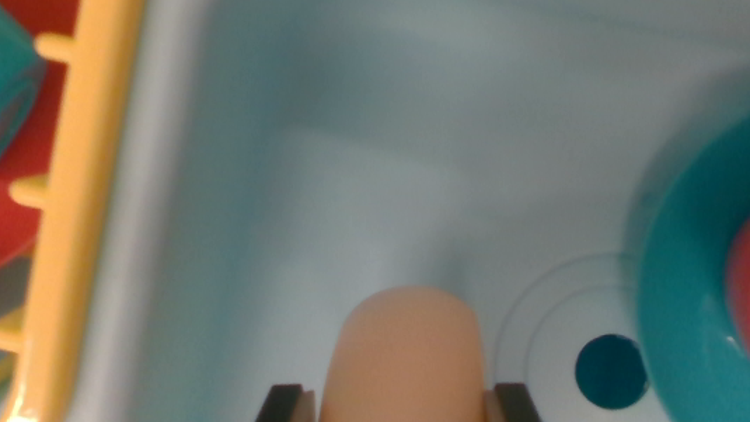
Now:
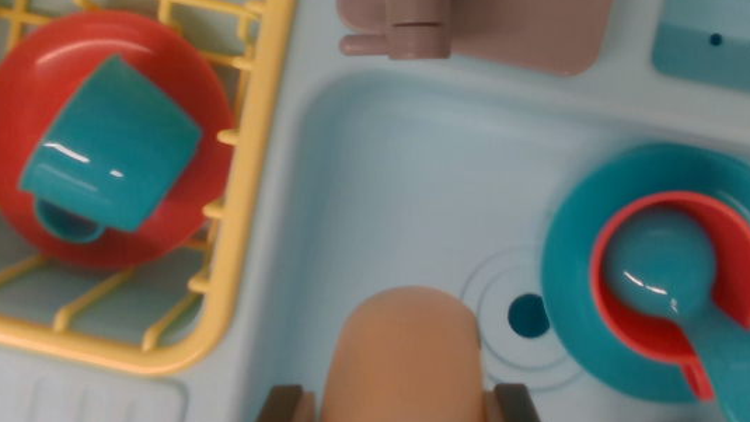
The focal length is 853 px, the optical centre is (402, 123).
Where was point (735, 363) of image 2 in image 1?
out of view
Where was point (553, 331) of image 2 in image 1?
[653, 396]
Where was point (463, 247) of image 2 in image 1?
[501, 256]
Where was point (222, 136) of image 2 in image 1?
[44, 45]
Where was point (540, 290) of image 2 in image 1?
[633, 330]
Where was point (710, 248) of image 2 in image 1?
out of view
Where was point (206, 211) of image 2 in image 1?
[18, 192]
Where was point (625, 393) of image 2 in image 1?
out of view
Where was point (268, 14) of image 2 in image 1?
out of view
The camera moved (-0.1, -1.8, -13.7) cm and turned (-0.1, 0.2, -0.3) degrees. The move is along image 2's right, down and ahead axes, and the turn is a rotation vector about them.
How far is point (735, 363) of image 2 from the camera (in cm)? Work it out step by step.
Match in image 1: out of view, so can't triangulate
Depth by eye: about 28.8 cm
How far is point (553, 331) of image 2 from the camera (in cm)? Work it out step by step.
Match in image 1: (653, 396)
Lens distortion: small
Without the rotation = (653, 396) rotated by (0.1, -0.2, 0.3) degrees = (648, 395)
Parallax in x = 648 - 553 = 95 px
Pixels from centre = 648 - 402 = 246 px
Depth = (focal length * move right - pixels from centre * move ahead) / parallax = (853 * (-0.1) - 246 * (-13.7)) / 95 = (-85.3 - (-3370.2)) / 95 = 3284.9 / 95 = 34.6 cm
